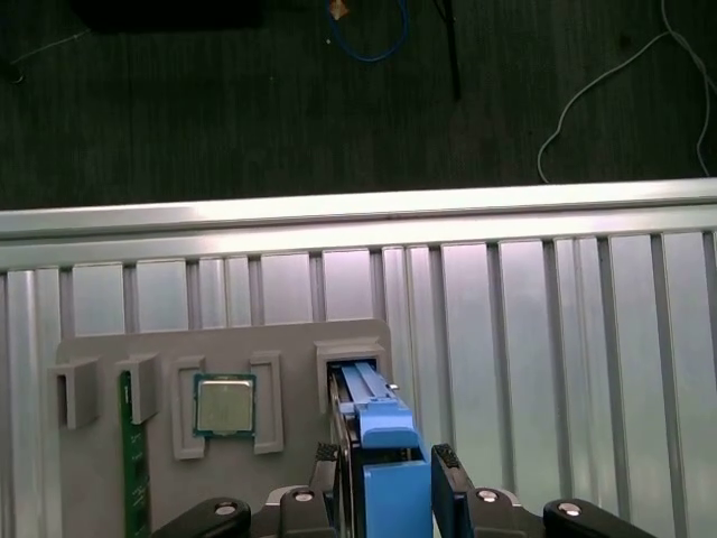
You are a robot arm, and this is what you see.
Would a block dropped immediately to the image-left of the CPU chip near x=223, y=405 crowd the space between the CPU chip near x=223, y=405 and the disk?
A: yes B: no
B: no
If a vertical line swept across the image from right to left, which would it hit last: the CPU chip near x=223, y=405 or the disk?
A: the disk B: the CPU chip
B: the CPU chip
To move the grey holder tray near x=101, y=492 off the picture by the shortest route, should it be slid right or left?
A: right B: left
B: left
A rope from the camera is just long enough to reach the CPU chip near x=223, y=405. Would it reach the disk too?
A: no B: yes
B: yes
